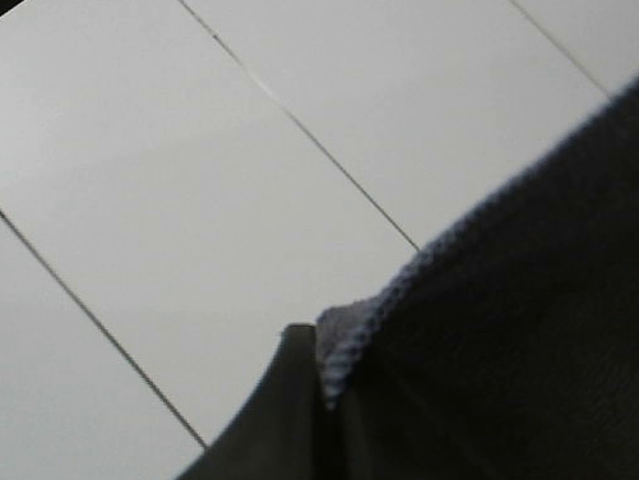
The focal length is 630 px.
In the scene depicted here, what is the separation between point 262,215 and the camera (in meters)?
0.889

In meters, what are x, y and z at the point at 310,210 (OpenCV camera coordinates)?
(-0.013, -0.043, 0.904)

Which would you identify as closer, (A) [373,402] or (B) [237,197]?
(A) [373,402]

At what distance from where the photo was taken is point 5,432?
0.793 meters

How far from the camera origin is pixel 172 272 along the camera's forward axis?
0.855 meters

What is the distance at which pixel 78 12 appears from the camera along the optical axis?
90.4cm

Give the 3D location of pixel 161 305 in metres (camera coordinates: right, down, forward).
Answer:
(-0.210, 0.087, 0.845)

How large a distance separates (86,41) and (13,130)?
16.4 centimetres

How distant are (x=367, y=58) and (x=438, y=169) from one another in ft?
0.668

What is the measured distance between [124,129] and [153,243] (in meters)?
0.167

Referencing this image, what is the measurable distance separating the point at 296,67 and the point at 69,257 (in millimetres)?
422

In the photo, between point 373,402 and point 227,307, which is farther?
point 227,307

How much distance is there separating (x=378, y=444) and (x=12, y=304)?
0.843m

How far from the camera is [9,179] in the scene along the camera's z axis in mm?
842

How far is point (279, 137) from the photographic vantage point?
91.4cm

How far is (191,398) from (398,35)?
24.35 inches

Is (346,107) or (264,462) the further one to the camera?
(346,107)

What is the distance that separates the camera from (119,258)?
0.846 meters

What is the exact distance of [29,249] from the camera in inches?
32.88

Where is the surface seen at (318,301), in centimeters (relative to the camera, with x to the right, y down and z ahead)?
(-0.2, 8.6, 88.4)

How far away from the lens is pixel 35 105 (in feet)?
2.844
